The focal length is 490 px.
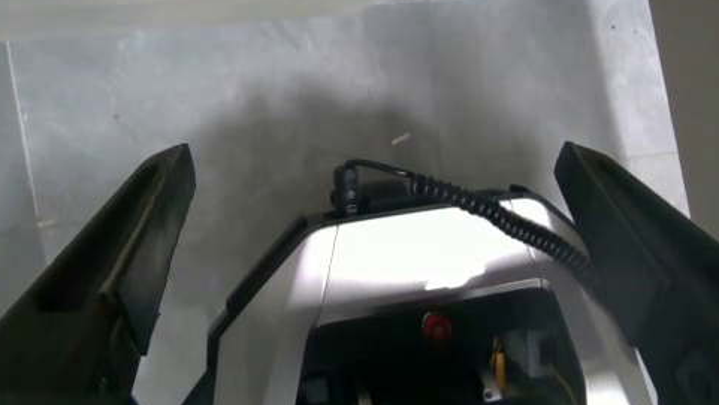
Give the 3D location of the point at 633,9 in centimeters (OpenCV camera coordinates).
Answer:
(39.2, -27.7, 69.9)

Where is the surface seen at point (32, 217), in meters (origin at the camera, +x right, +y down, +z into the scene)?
(-0.420, 0.019, 0.606)

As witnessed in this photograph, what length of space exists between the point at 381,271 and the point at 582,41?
1.541 feet

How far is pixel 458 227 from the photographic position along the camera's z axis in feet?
1.537

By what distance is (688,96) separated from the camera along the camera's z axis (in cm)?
63.6

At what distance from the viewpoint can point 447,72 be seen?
2.162ft

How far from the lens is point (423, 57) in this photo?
2.124 feet

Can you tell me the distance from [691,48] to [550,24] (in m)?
0.171

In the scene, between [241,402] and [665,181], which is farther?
[665,181]

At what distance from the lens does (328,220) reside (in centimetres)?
47.3

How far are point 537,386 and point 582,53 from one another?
455 mm

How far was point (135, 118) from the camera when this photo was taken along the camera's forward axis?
601mm

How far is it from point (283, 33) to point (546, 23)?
1.194ft

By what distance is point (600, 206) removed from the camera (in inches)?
4.76

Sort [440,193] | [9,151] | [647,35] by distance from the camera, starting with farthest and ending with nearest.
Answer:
[647,35]
[9,151]
[440,193]

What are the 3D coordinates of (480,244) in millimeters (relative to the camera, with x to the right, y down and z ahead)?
(116, 40, 479)

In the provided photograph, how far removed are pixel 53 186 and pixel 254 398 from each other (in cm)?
38.0

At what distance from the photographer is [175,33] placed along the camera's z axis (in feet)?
1.911

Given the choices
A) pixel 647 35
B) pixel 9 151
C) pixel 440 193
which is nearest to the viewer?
pixel 440 193

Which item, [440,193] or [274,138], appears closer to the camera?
[440,193]

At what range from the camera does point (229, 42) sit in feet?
1.959

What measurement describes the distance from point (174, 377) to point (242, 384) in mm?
271
